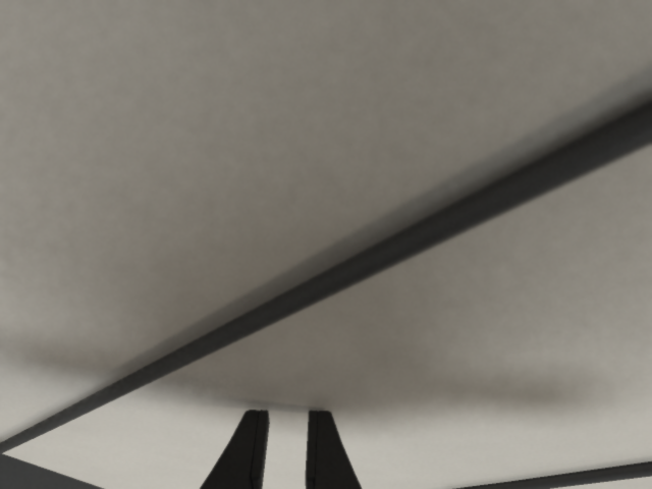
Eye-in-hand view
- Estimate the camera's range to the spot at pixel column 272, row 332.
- Roughly 3.5 inches
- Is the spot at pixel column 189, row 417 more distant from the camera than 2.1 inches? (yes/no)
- Yes
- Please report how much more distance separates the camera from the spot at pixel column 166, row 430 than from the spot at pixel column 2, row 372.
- Roughly 1.1 inches
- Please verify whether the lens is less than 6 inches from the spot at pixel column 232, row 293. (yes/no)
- Yes
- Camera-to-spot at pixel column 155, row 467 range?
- Roughly 7.4 inches
